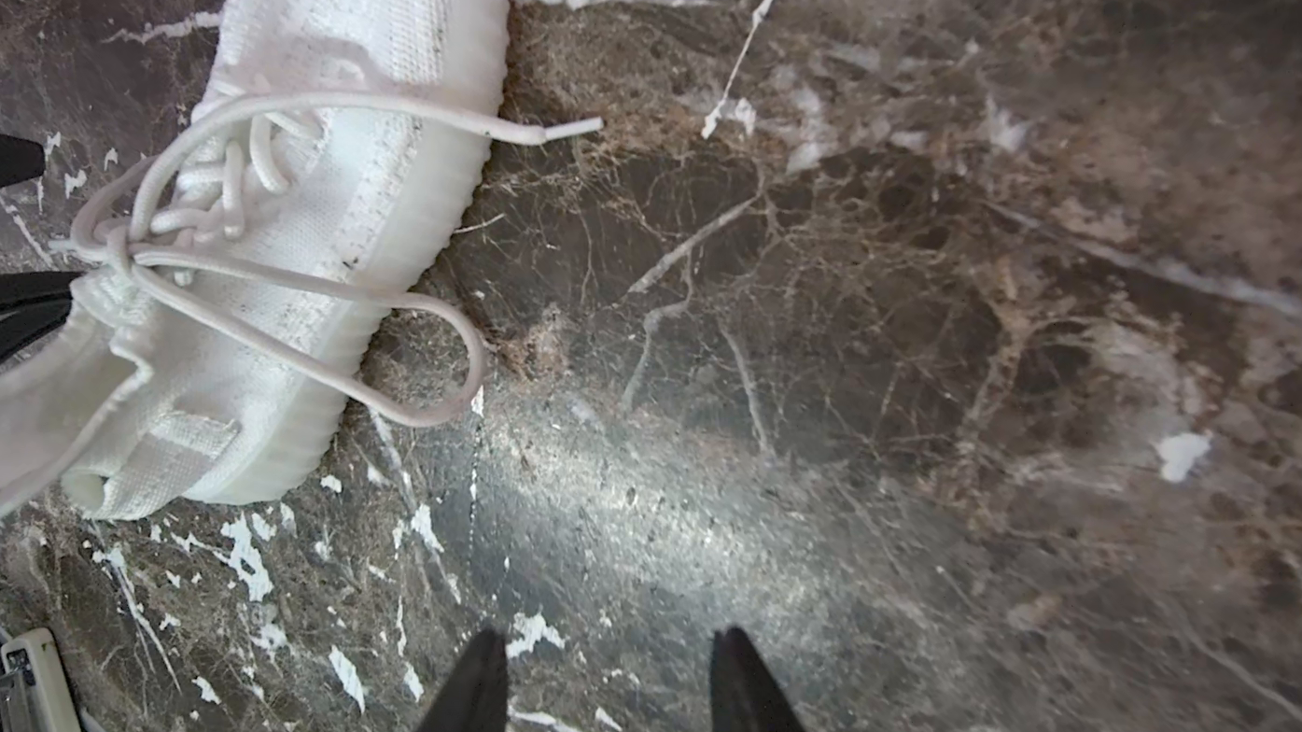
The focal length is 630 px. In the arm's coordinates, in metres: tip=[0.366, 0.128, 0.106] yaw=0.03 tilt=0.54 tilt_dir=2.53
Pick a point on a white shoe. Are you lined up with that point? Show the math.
White shoe: at (190, 385)
Spot straight below the gripper: (745, 447)
Offset right in the image ≈ -0.177 m
Offset up in the image ≈ 0.008 m
Image right, in the arm's axes = (cos(yaw), sin(yaw)) = (cos(0.03), sin(0.03)) = (1.000, 0.030)
Image up, in the arm's axes = (-sin(yaw), cos(yaw)) = (-0.030, 1.000)
Move = offset right × image right + offset up × image up = -0.177 × (1.000, 0.030) + 0.008 × (-0.030, 1.000) = (-0.177, 0.003) m
Target = tip + move = (0.366, 0.128) + (-0.177, 0.003) = (0.189, 0.131) m
Distance to move = √((-0.177)² + 0.003²) = 0.177 m
Lined up (within 0.02 m)? 0.177 ≥ 0.02, so no
